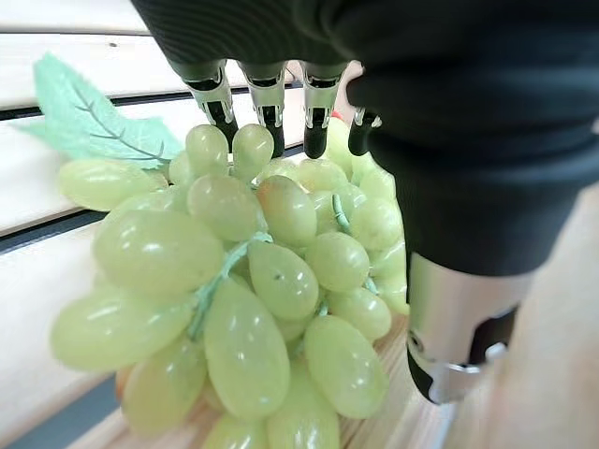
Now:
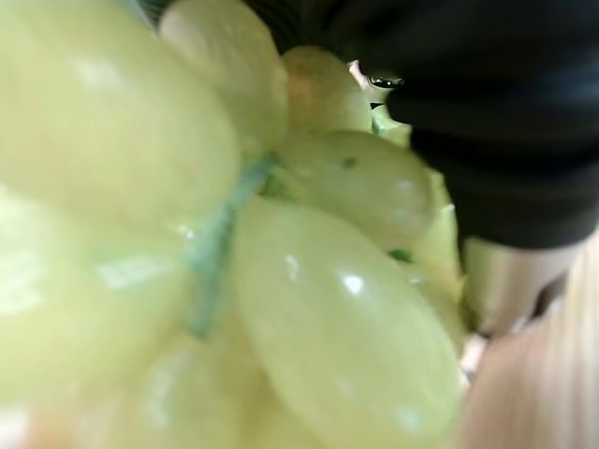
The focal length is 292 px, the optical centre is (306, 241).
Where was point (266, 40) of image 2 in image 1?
[255, 133]
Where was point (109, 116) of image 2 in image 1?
[151, 199]
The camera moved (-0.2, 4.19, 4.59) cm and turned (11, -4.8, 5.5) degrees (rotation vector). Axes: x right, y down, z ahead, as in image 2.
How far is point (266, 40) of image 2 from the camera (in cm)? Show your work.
Match in image 1: (255, 133)
Lens distortion: small
Corrected for the turn = (255, 133) rotated by (-11, 4.8, -5.5) degrees = (275, 198)
Shift in y = 198 - 40 = 158 px
Pixels from centre = 198 - 241 = -43 px
Depth = (focal length * move down - pixels from centre * move ahead) / shift = (292 * 4.19 - (-43) * 4.59) / 158 = (1223.48 - (-197.37)) / 158 = 1420.85 / 158 = 9.0 cm
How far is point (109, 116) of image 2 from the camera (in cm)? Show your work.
Match in image 1: (151, 199)
Lens distortion: small
Corrected for the turn = (151, 199) rotated by (-11, 4.8, -5.5) degrees = (181, 269)
Shift in y = 269 - 116 = 153 px
Pixels from centre = 269 - 241 = 28 px
Depth = (focal length * move down - pixels from centre * move ahead) / shift = (292 * 4.19 - 28 * 4.59) / 153 = (1223.48 - 128.52) / 153 = 1094.96 / 153 = 7.2 cm
